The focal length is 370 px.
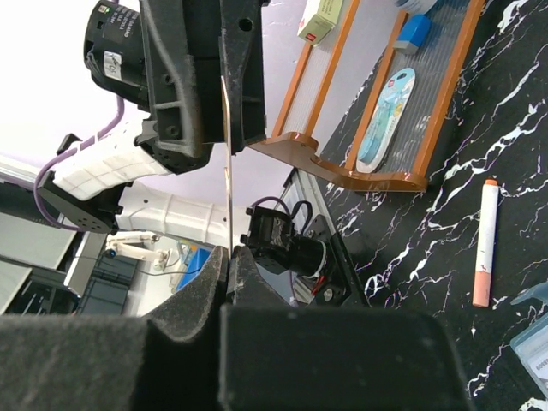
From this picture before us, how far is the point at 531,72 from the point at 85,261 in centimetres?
102.0

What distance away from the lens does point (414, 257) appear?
44.0 centimetres

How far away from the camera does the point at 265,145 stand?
1.679 ft

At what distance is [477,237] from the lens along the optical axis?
37.2cm

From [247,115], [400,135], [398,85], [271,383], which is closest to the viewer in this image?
[271,383]

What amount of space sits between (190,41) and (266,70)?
583mm

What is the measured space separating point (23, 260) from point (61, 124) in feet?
8.531

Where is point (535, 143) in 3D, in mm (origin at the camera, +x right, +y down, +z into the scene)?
(239, -57, 354)

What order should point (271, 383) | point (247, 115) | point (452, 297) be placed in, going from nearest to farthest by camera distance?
1. point (271, 383)
2. point (247, 115)
3. point (452, 297)

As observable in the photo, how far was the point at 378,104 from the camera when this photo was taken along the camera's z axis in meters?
0.597

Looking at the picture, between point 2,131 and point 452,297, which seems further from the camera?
point 2,131

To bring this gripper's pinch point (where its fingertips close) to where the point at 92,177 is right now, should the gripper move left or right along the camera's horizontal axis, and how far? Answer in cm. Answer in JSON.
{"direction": "left", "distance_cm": 20.5}

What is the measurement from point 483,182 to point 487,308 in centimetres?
12.9

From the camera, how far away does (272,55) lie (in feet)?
2.411

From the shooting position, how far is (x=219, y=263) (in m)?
0.116

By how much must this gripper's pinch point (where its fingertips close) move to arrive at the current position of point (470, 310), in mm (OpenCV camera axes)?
(198, 78, 202)

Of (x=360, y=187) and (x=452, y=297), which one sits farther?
(x=360, y=187)

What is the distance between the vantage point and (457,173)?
0.427 metres

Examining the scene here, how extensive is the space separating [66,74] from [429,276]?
2.414 ft

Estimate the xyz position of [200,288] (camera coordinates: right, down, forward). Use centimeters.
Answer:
(-1.9, 2.1, 9.4)

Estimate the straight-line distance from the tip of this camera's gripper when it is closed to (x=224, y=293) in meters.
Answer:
0.055

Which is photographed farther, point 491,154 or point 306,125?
point 306,125

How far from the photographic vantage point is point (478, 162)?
0.407 metres

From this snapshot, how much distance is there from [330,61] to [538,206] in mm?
264

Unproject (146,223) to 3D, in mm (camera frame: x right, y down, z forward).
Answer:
(-186, 27, 532)

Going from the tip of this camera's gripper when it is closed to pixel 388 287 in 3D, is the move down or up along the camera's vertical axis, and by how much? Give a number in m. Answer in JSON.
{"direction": "down", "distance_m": 0.081}

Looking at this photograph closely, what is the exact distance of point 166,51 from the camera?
0.614 ft
